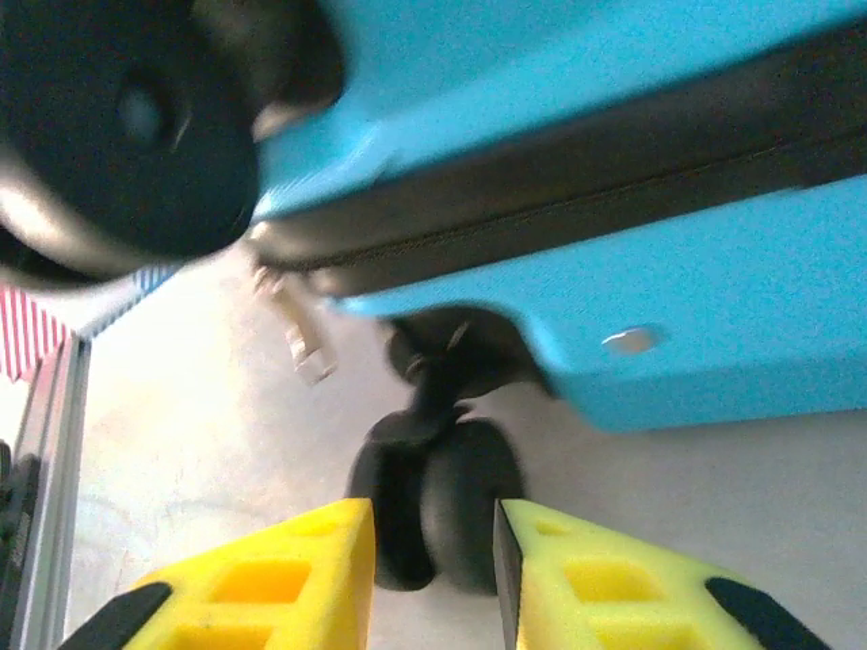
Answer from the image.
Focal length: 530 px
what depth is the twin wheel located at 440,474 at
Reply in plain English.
Looking through the camera, the twin wheel located at 440,474 is about 161 mm away.

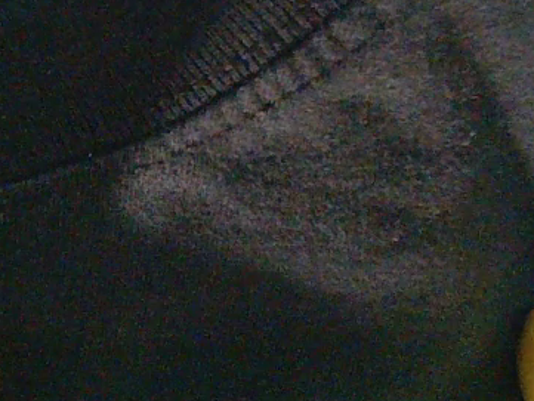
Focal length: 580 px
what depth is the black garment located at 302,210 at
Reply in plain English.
Looking through the camera, the black garment located at 302,210 is about 89 mm away.

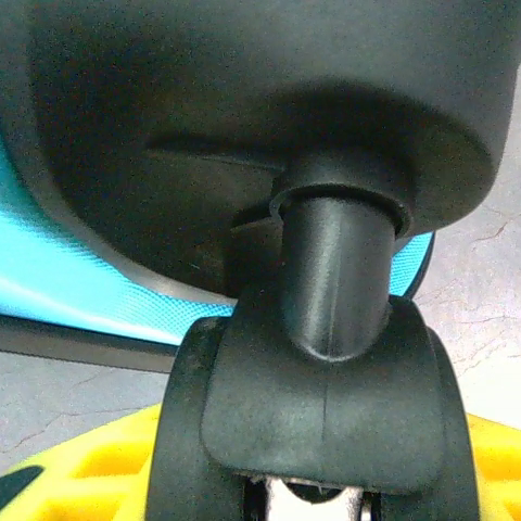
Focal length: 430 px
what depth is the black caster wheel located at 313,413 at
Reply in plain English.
Looking through the camera, the black caster wheel located at 313,413 is about 55 mm away.

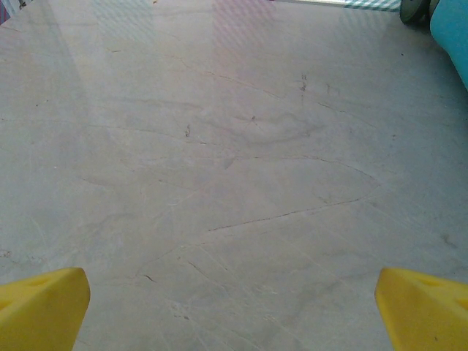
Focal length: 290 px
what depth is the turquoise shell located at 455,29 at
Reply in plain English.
Looking through the camera, the turquoise shell located at 455,29 is about 244 mm away.

